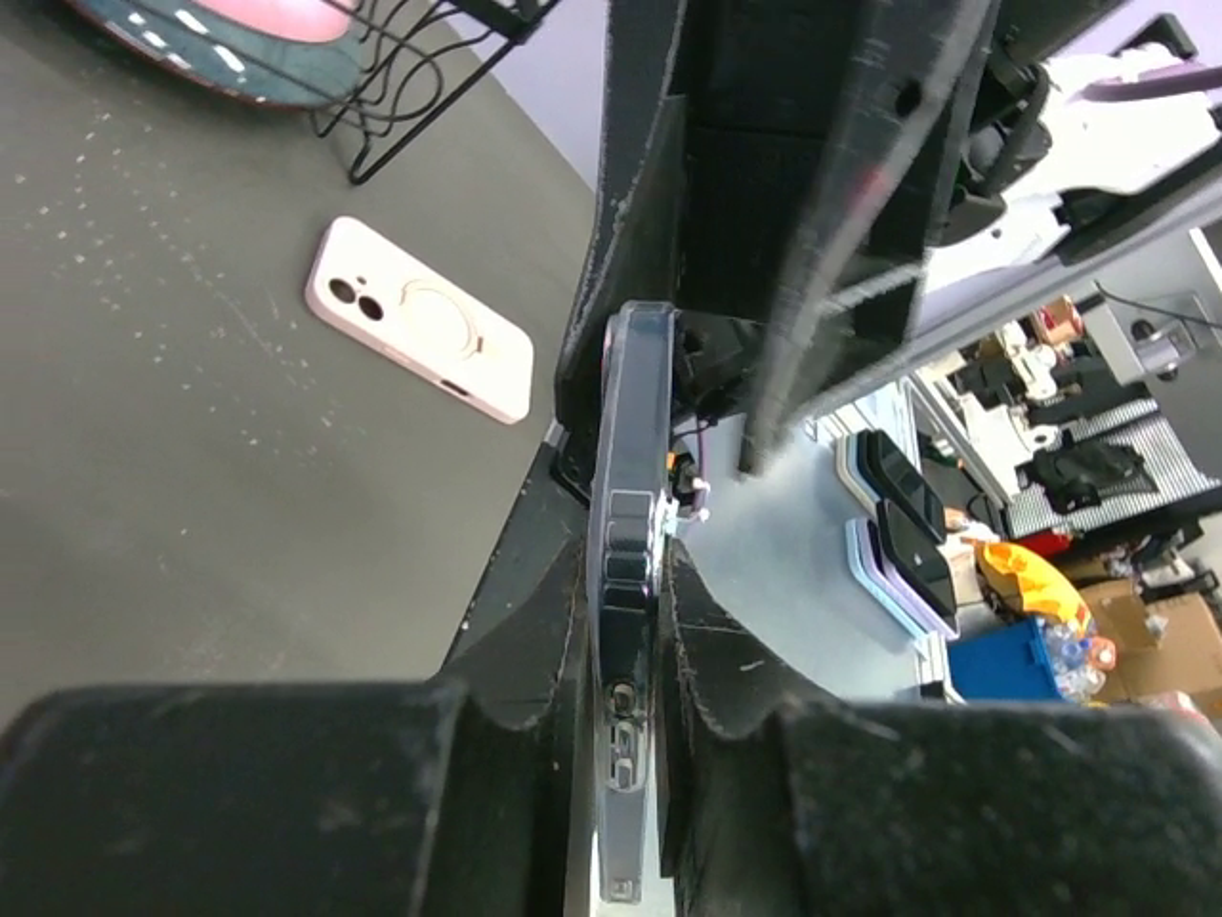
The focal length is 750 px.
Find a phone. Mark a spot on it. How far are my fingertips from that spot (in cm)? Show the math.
Where the fingertips would meet: at (625, 556), depth ≈ 14.9 cm
Phone: at (371, 291), depth ≈ 42.0 cm
Ahead = object depth - fingertip depth = 42.0 - 14.9 = 27.1 cm
Right of the fingertips ≈ -14.2 cm
Down from the fingertips ≈ -11.4 cm
Straight-line distance = sqrt(ahead^2 + right^2 + down^2) = sqrt(27.1^2 + (-14.2)^2 + (-11.4)^2) = 32.6 cm
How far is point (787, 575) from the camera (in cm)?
66.6
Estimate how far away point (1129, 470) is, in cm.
399.6
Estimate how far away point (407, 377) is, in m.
0.428
